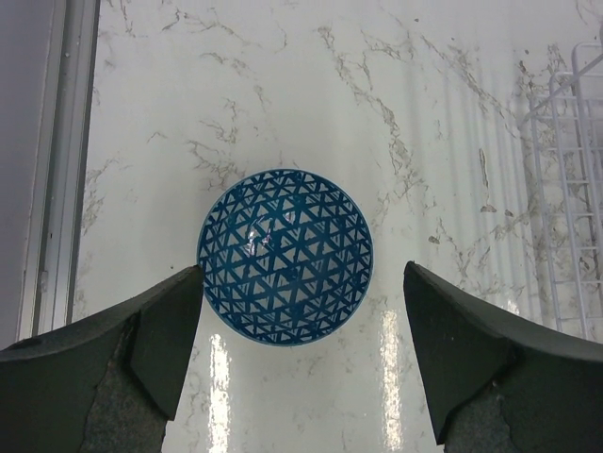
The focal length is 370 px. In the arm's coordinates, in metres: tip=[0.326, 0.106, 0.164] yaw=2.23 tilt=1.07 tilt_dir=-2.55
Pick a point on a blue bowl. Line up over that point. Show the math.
Blue bowl: pixel (285, 255)
Where the gripper would land: (284, 284)
Error right in the image ~ 0.001 m
Error up in the image ~ 0.023 m
Image right, in the arm's axes = (cos(yaw), sin(yaw)) = (cos(2.23), sin(2.23)) = (-0.612, 0.790)
Image up, in the arm's axes = (-sin(yaw), cos(yaw)) = (-0.790, -0.612)
Move = error right * image right + error up * image up = 0.001 * (-0.612, 0.790) + 0.023 * (-0.790, -0.612) = (-0.019, -0.013) m
New position = tip + move = (0.326, 0.106) + (-0.019, -0.013) = (0.307, 0.093) m
Distance to move = sqrt((-0.019)**2 + (-0.013)**2) = 0.023 m
Lined up before moving (within 0.02 m)? 0.023 >= 0.02, so no
